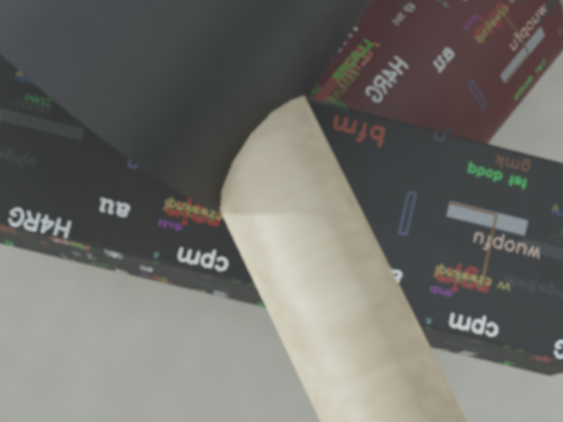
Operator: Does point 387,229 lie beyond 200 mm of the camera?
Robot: Yep.
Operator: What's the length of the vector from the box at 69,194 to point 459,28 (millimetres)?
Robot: 121
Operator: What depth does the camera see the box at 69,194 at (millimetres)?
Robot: 332
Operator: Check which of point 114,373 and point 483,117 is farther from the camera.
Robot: point 114,373
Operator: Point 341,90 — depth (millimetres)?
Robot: 383
